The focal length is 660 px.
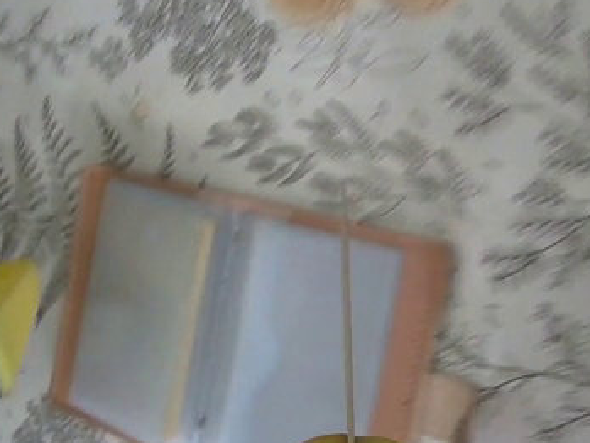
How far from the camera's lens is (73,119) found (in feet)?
0.965

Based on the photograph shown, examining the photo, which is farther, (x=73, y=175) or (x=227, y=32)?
(x=73, y=175)

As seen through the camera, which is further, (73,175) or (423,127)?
(73,175)

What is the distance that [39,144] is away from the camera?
304 millimetres

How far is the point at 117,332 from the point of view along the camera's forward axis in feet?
0.899

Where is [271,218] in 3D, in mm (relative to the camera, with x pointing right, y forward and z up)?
(-8, 240, 1)

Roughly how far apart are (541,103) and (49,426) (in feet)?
0.795

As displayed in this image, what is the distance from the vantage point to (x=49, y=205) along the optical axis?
0.300 metres

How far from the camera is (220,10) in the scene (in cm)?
25.7

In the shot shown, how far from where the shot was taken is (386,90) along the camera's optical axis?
0.728ft

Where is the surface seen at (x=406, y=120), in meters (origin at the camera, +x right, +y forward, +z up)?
(0.037, 0.218, 0.033)

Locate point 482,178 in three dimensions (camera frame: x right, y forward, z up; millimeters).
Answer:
(59, 205, 14)

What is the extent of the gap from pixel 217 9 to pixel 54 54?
0.289ft

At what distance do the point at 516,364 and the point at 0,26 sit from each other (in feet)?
0.901

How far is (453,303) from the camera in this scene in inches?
8.18

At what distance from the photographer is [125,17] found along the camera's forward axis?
0.921 feet

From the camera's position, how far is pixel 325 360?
22.2 cm

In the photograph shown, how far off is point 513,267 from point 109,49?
190mm

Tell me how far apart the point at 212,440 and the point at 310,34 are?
15.3 centimetres

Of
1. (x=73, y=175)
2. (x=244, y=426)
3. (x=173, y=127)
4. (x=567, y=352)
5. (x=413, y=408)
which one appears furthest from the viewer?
(x=73, y=175)

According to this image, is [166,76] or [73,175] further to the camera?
[73,175]

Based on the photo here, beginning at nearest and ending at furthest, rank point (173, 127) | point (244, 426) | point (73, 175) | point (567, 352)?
point (567, 352) → point (244, 426) → point (173, 127) → point (73, 175)

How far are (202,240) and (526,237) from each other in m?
0.119
